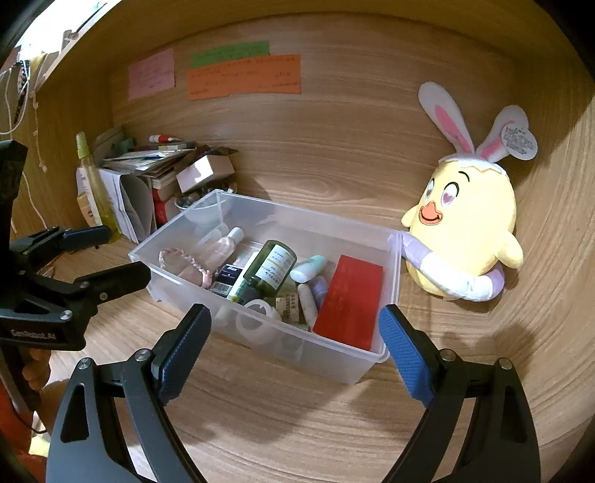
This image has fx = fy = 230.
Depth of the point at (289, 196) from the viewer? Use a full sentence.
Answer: Judging by eye, the point at (289, 196) is 0.388 metres from the camera.
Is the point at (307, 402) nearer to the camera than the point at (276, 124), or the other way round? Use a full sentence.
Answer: Of the point at (276, 124) and the point at (307, 402), the one in front from the camera's view is the point at (307, 402).
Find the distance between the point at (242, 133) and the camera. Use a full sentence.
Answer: The image puts the point at (242, 133) at a depth of 0.341 metres.
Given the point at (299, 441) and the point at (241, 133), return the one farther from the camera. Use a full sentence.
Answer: Depth comparison of the point at (299, 441) and the point at (241, 133): the farther is the point at (241, 133).
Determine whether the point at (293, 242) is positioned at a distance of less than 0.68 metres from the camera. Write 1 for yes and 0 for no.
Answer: 1
